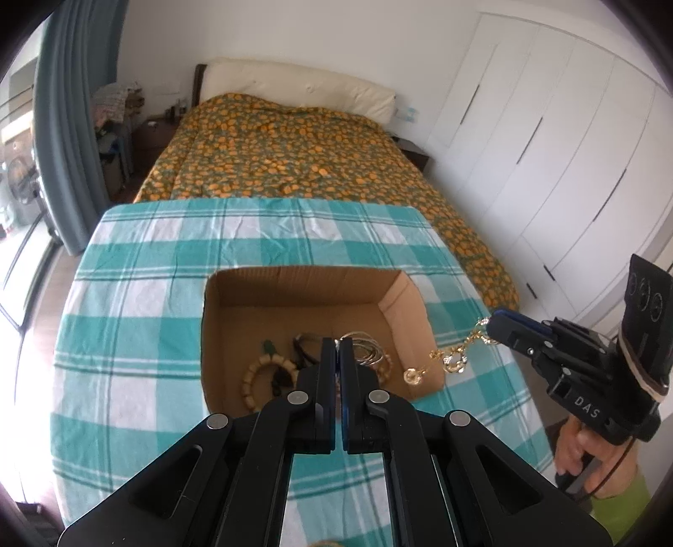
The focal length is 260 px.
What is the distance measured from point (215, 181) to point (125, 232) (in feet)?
2.530

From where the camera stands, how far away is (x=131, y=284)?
1.147ft

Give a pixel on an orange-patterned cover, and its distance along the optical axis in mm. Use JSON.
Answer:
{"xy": [303, 156], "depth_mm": 1452}

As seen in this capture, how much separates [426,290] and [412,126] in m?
2.492

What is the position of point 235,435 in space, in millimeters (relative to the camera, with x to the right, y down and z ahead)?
(-30, 48, 65)

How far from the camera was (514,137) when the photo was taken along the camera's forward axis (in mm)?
1496

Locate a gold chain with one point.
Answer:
(452, 358)

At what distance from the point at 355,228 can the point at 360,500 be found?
544mm

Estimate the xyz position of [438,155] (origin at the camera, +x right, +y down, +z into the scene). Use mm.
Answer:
(1107, -1305, 2367)

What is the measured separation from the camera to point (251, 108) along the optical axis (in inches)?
59.15

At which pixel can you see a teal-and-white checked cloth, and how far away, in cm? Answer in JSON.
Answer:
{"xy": [139, 303], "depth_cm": 33.4}

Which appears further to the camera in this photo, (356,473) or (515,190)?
(515,190)

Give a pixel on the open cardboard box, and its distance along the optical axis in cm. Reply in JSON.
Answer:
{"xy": [404, 295], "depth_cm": 40.5}

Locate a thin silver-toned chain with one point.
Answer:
(366, 349)

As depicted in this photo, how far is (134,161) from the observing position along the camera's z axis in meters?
1.551

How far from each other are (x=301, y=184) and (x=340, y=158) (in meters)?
0.501

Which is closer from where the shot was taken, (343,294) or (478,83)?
(343,294)

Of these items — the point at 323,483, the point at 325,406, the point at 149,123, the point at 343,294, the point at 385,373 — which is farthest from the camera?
the point at 149,123

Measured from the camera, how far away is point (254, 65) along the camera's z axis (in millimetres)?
1420

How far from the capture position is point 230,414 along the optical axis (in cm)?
27.9

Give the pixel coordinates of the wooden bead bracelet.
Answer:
(257, 375)

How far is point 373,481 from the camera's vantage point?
0.265m

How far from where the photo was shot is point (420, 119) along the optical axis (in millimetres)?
2256
